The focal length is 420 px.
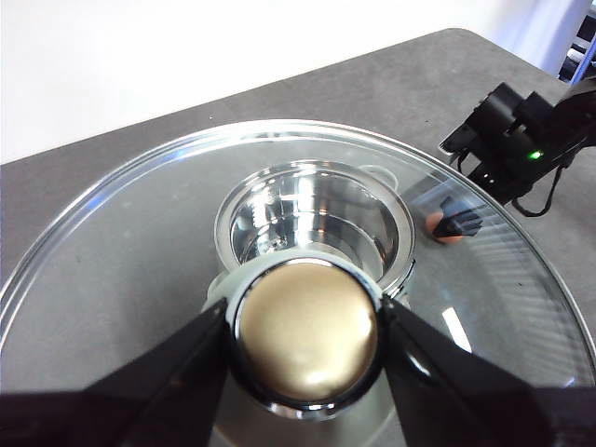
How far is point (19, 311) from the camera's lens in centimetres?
17.8

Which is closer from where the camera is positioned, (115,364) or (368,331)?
(368,331)

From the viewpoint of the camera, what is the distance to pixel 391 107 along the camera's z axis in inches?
35.40

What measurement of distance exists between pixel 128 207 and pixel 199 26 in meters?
0.354

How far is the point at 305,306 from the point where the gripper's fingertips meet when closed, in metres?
0.024

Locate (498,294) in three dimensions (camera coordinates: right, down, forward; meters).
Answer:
(0.272, 0.099, 0.597)

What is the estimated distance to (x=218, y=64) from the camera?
84.6cm

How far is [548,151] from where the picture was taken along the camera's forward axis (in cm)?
45.4

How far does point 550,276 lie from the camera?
0.214m

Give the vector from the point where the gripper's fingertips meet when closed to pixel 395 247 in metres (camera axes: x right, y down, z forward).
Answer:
(0.097, -0.002, 0.321)

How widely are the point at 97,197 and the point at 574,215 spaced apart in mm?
737

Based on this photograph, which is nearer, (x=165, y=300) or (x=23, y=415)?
(x=23, y=415)

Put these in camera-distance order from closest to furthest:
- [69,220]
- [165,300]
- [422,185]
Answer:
[69,220] < [422,185] < [165,300]

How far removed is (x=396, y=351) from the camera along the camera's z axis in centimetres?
10.6

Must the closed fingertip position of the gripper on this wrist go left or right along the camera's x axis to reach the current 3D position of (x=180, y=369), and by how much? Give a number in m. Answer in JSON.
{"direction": "left", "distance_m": 0.025}

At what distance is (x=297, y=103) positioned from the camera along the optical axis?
2.953ft

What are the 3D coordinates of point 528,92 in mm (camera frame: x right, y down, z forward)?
(499, -294, 950)

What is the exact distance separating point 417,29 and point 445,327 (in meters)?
0.830

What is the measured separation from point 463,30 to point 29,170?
1080mm

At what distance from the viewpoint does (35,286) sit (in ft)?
0.593

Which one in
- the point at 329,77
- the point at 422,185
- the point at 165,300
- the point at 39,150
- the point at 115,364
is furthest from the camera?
the point at 329,77

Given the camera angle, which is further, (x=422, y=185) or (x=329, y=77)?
(x=329, y=77)

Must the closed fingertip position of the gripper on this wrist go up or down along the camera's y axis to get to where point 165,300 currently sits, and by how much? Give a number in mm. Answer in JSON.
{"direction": "down", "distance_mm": 77}

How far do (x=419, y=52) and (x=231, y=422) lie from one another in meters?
1.097

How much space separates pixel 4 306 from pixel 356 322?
15.0cm

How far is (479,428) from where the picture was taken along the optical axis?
0.227ft

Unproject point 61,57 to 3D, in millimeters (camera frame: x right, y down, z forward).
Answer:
(-390, -268, 682)
